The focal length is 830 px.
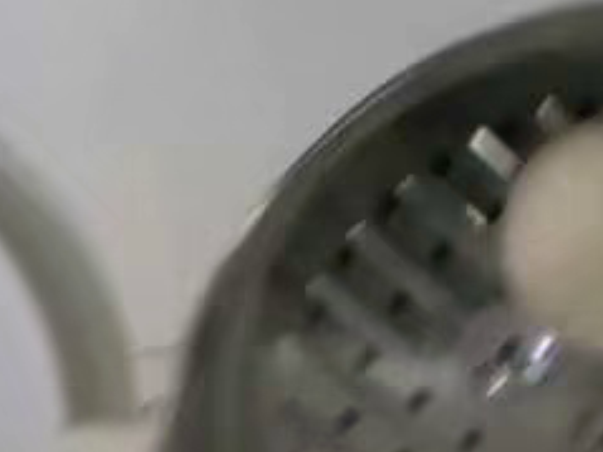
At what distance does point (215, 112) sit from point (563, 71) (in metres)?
0.202

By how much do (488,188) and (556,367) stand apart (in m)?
0.074

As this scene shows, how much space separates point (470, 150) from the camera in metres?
0.287

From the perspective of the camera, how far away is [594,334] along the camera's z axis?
0.271m

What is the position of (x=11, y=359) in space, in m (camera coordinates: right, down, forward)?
(-0.141, 0.067, 0.439)

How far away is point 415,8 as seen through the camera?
0.413m

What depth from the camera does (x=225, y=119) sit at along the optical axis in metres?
0.430

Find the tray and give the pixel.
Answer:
(412,316)

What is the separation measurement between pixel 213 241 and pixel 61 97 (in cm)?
10.0

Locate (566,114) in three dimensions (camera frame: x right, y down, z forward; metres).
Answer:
(0.093, -0.039, 0.281)

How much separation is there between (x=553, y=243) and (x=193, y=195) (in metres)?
0.220

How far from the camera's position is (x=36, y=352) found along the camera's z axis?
0.434 metres

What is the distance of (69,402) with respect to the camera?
46.1cm

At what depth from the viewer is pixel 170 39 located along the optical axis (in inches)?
16.83

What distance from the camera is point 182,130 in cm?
43.3
